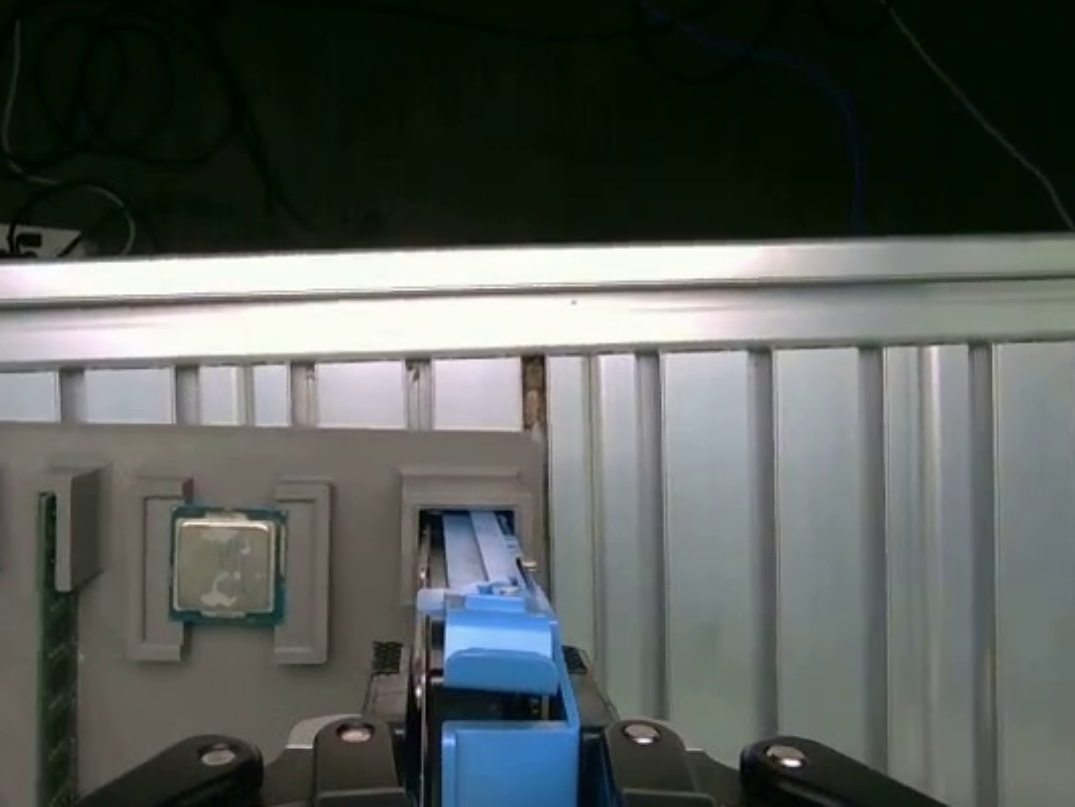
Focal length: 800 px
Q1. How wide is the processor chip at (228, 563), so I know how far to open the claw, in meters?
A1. 0.037 m.

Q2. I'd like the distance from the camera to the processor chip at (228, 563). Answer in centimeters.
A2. 25.6 cm.

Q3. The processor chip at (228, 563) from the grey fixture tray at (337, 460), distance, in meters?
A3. 0.048 m.

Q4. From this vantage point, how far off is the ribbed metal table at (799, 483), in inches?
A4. 11.1 in.

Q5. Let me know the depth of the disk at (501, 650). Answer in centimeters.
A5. 12.9 cm.

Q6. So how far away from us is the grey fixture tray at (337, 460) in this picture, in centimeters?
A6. 26.8 cm.

